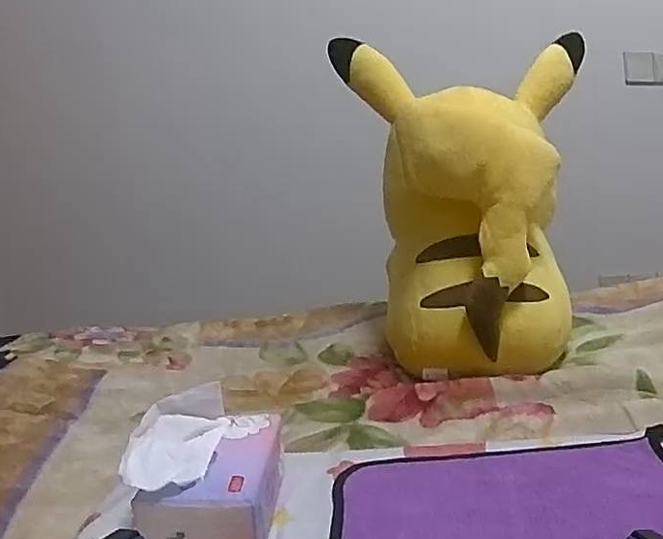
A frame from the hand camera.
Which is closer to where the photo was taken from, the spot at 375,37 or the spot at 373,522?
Answer:
spot at 373,522
floral bedspread visible? Return a boolean.
Answer:
true
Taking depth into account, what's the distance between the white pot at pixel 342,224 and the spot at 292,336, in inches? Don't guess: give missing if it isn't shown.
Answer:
missing
does the tissue box sit further than 8.5 in away from the lens
Return a boolean. Don't guess: give missing if it isn't shown.
Answer:
true
